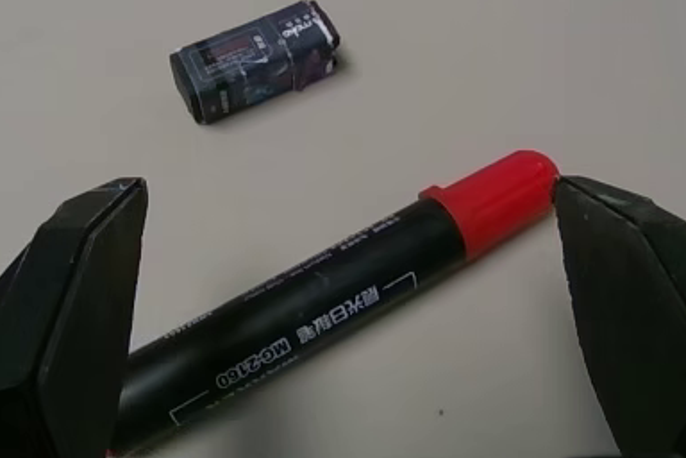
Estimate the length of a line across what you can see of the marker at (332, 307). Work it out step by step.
Actual span ≈ 1.9 cm
Endpoints: (307, 262), (347, 334)
Apparent span = √((347 - 307)² + (334 - 262)²) = 82 px
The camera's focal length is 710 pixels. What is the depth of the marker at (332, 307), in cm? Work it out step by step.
Depth = focal length · actual span / apparent span = 710 · 1.9 / 82 = 16.5 cm
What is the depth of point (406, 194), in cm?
18.2
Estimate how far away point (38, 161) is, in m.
0.180
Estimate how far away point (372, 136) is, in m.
0.188
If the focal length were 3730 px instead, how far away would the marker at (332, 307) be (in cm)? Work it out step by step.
Depth = focal length · actual span / apparent span = 3730 · 1.9 / 82 = 86.4 cm
